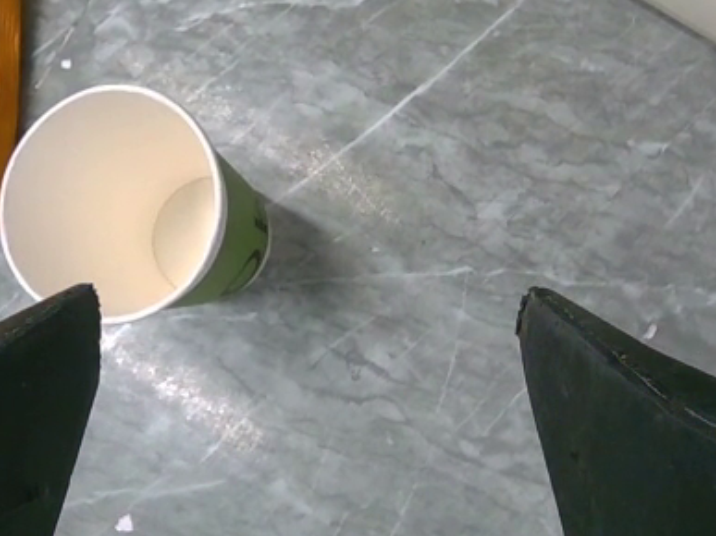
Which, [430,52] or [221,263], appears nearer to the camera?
[221,263]

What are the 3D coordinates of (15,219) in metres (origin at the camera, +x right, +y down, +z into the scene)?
(-0.129, -0.018, 0.269)

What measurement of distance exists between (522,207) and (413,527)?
154 millimetres

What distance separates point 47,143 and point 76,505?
0.192 metres

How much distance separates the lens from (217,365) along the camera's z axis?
0.360 meters

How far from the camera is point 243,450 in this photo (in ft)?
1.163

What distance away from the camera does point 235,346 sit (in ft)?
1.179

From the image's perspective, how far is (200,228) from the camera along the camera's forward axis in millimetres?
366

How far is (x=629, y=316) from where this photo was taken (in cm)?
32.9

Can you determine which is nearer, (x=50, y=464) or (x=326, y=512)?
(x=50, y=464)

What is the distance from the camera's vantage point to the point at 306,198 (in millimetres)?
360

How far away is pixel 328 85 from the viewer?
0.363m

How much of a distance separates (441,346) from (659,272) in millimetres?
103

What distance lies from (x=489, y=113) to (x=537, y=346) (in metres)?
0.228

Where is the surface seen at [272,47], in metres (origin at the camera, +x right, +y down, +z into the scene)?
(-0.044, -0.115, 0.370)

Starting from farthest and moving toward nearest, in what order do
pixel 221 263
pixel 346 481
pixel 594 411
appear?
pixel 346 481 → pixel 221 263 → pixel 594 411

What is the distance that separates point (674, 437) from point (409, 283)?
26.3 cm

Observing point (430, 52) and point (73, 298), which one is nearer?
point (73, 298)

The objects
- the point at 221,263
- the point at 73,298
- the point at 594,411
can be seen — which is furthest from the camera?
the point at 221,263

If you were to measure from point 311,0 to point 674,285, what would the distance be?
0.734 feet

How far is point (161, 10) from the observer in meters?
0.383

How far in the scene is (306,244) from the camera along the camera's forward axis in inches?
14.08

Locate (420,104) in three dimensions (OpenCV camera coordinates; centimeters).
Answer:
(3.1, -8.1, 35.4)
